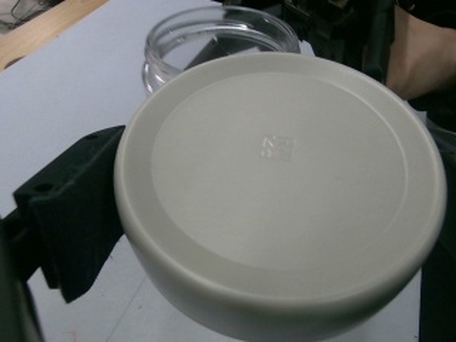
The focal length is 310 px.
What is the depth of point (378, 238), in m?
0.066
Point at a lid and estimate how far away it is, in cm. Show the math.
Position in the image: (280, 181)
Edges: (116, 178), (443, 178)
Span in the image = 443 - 116 = 327 px
Real span ≈ 7.8 cm
Depth = focal length · real span / span in the image = 310 · 7.8 / 327 = 7.4 cm
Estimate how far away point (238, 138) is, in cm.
8.1
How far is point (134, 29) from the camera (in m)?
0.449
